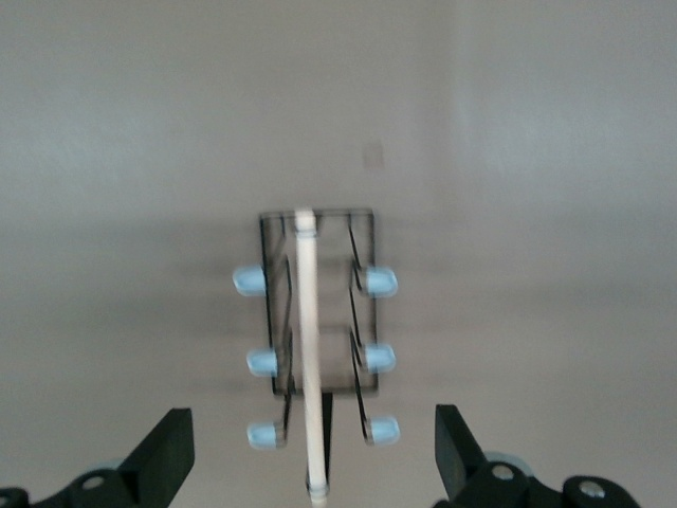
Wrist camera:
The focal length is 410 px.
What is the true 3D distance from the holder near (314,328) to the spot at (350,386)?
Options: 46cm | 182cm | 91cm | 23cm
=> 23cm
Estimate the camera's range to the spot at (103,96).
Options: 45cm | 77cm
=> 45cm
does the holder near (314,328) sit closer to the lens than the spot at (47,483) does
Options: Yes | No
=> Yes
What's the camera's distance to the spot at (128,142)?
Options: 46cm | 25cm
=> 46cm
